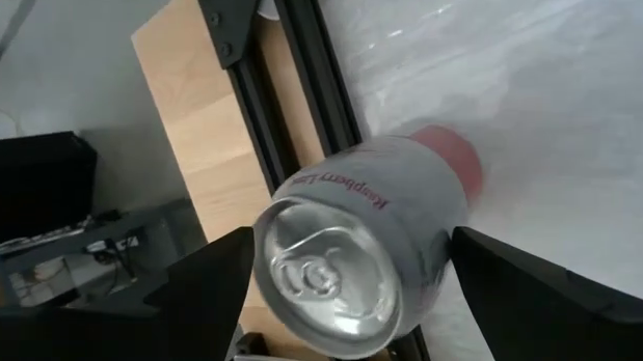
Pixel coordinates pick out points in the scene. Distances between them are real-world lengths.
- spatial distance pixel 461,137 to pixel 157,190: 67.3 inches.
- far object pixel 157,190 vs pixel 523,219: Pixel 157,190.
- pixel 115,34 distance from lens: 58.8 inches.
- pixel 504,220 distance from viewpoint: 7.6 inches.
